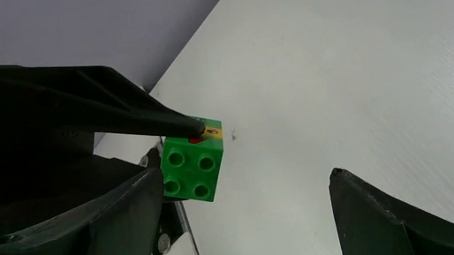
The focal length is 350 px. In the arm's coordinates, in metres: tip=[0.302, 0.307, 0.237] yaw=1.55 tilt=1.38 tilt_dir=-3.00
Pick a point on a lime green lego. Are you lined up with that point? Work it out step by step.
Lime green lego: at (190, 167)
Where the gripper would land, going straight down: (421, 239)
Offset right in the picture ≈ -0.040 m
Offset up in the picture ≈ 0.013 m
Picture right, in the arm's axes = (cos(yaw), sin(yaw)) = (cos(1.55), sin(1.55)) = (0.021, 1.000)
Picture up, in the arm's axes = (-sin(yaw), cos(yaw)) = (-1.000, 0.021)
Move = offset right · picture right + offset up · picture up = -0.040 · (0.021, 1.000) + 0.013 · (-1.000, 0.021) = (-0.014, -0.040) m
Target = tip + move = (0.302, 0.307) + (-0.014, -0.040) = (0.288, 0.267) m
Distance to move = √((-0.014)² + (-0.040)²) = 0.042 m
Lined up (within 0.02 m)? 0.042 ≥ 0.02, so no
